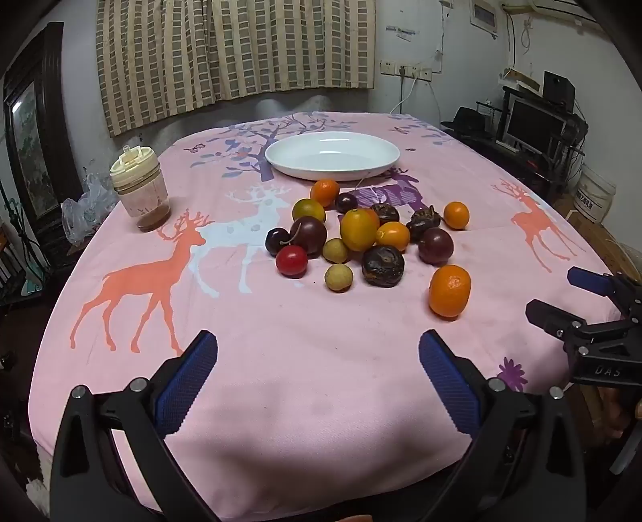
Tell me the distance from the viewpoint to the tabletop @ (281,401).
155 mm.
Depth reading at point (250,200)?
361 mm.
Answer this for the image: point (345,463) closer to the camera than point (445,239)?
Yes.
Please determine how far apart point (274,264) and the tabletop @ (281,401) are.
145 mm.
